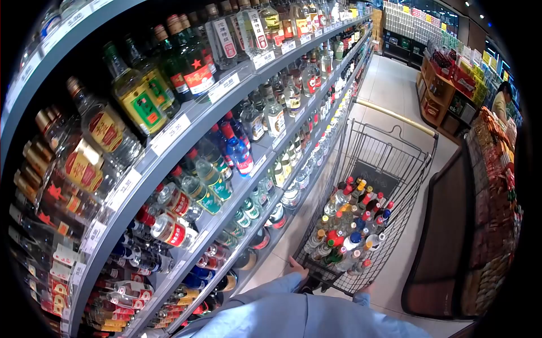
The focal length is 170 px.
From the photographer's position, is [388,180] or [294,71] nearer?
[294,71]

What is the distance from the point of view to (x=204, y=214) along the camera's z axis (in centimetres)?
62.0

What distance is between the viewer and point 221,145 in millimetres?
604

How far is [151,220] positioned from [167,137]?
23.6 cm

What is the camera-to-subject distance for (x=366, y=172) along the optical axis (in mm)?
785

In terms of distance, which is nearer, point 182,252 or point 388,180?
point 182,252

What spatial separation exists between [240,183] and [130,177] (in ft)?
1.373

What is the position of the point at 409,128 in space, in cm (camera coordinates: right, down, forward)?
(180.4, -46.9, 150.2)

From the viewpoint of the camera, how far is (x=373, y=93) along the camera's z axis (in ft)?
6.289

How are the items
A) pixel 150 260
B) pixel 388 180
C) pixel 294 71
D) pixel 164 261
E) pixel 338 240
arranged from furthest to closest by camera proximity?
1. pixel 388 180
2. pixel 294 71
3. pixel 338 240
4. pixel 164 261
5. pixel 150 260

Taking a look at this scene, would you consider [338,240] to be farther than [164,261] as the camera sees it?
Yes

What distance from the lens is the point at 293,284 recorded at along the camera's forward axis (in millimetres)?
462

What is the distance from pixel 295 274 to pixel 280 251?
30.83 inches

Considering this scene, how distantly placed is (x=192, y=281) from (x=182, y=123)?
77.0cm

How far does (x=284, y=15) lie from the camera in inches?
20.53

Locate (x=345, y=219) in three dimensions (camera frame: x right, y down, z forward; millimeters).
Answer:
(412, 257, 762)

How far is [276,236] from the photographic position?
118.1 cm

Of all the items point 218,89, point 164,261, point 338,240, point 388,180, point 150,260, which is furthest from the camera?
point 388,180

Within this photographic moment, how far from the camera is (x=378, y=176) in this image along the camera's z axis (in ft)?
2.471

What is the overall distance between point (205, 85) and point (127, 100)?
188 millimetres

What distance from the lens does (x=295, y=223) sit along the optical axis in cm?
132.7

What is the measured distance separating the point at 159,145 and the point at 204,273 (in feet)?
2.355

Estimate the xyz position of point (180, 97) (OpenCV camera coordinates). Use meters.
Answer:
(-0.228, -0.195, 0.422)
